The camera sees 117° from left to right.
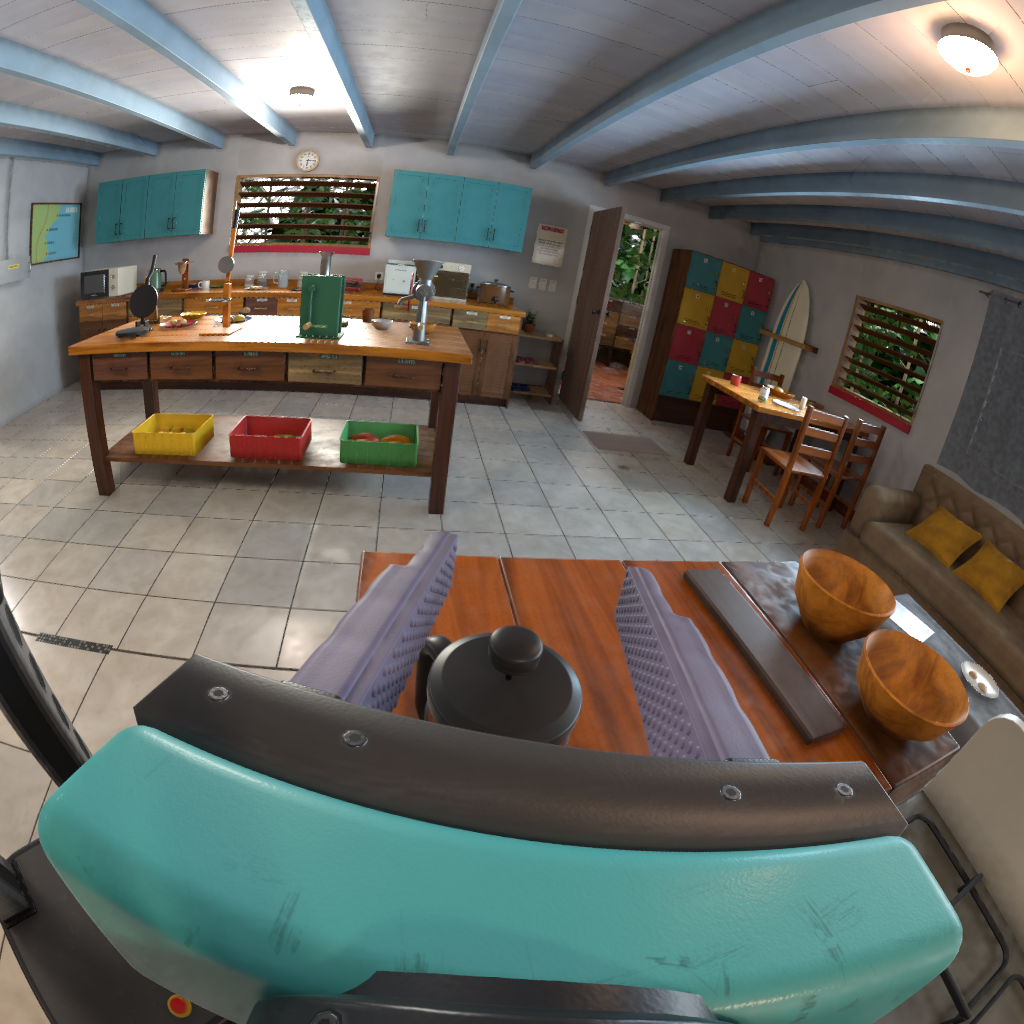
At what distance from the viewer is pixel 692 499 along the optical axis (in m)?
3.366

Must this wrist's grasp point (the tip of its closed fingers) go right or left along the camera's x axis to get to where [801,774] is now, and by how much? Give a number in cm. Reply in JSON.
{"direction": "right", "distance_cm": 4.0}

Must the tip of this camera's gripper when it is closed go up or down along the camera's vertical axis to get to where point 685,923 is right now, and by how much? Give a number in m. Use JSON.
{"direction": "down", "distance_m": 0.020}

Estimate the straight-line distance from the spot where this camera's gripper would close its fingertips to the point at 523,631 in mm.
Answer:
91

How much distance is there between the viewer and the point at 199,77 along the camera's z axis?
1512 millimetres

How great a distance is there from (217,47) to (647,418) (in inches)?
192.00

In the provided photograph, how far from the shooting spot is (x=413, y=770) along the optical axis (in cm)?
6.3

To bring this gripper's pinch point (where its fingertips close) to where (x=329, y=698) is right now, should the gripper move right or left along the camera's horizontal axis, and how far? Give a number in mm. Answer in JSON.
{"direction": "left", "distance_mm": 41}

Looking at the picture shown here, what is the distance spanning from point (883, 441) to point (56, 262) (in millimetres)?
7565

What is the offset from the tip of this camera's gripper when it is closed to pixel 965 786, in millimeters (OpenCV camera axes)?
(478, 269, 114)

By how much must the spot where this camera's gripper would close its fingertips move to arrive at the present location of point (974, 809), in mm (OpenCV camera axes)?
(483, 290, 92)

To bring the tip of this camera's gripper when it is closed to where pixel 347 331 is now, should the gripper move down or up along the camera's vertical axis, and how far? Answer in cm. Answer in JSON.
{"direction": "up", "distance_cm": 95.4}

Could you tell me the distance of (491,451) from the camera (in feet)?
11.504

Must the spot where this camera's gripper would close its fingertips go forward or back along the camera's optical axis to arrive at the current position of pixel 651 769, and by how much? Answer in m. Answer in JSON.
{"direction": "back", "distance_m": 0.136}

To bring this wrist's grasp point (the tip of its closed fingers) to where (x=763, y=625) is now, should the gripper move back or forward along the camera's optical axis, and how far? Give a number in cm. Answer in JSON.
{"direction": "forward", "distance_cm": 46.6}

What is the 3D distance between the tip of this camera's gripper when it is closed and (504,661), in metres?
0.085

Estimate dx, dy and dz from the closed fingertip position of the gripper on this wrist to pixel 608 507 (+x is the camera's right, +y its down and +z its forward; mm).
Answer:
(580, -55, 2814)

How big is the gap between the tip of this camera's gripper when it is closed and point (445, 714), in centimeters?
11.9

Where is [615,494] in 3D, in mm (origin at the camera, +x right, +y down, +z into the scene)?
(675, -114, 3209)

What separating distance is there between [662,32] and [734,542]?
2.749m
